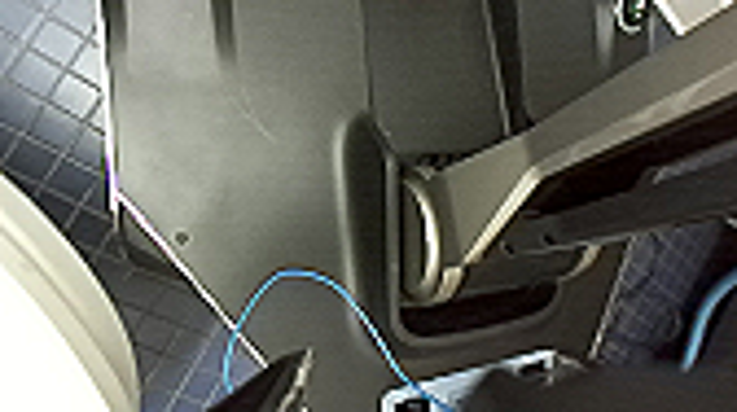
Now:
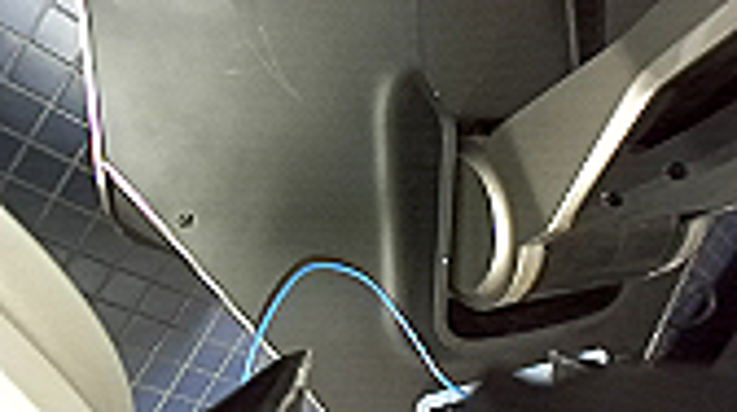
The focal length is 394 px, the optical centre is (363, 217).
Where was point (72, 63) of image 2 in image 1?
[84, 120]
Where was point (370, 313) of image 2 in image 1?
[337, 315]
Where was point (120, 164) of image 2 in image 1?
[131, 192]
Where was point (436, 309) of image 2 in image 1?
[392, 309]
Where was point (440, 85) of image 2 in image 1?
[389, 127]
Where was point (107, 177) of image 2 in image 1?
[119, 204]
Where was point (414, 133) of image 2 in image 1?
[365, 164]
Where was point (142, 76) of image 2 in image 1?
[149, 126]
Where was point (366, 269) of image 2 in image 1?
[331, 274]
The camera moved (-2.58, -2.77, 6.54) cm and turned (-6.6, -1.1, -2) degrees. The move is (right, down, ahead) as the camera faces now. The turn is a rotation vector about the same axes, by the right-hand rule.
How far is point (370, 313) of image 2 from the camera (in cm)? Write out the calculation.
Match in image 1: (337, 315)
Lens distortion: small
Without the rotation = (337, 315) rotated by (6.6, 1.1, 2) degrees = (343, 267)
Shift in y = 267 − 313 = -46 px
Pixels from centre = 267 − 217 = 50 px
Depth = (focal length × move down − pixels from centre × move ahead) / shift = (394 × (-2.77) − 50 × 6.54) / (-46) = (-1091.38 − 327) / (-46) = -1418.38 / (-46) = 30.8 cm
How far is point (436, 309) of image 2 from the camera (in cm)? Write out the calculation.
Match in image 1: (392, 309)
Lens distortion: small
Without the rotation = (392, 309) rotated by (6.6, 1.1, 2) degrees = (397, 263)
Shift in y = 263 − 309 = -46 px
Pixels from centre = 263 − 217 = 46 px
Depth = (focal length × move down − pixels from centre × move ahead) / shift = (394 × (-2.77) − 46 × 6.54) / (-46) = (-1091.38 − 300.84) / (-46) = -1392.22 / (-46) = 30.3 cm
